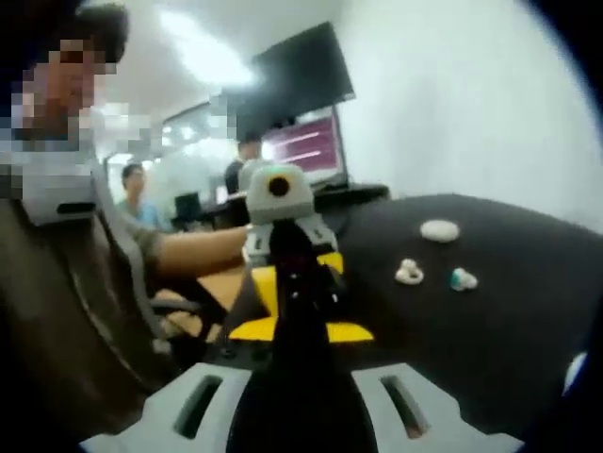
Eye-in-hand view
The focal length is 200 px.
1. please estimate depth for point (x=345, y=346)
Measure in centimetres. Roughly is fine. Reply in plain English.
Estimated at 8 centimetres.
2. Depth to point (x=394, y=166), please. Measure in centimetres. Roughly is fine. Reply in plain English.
The depth is 111 centimetres.
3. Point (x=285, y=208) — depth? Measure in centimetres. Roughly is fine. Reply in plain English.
22 centimetres from the camera.
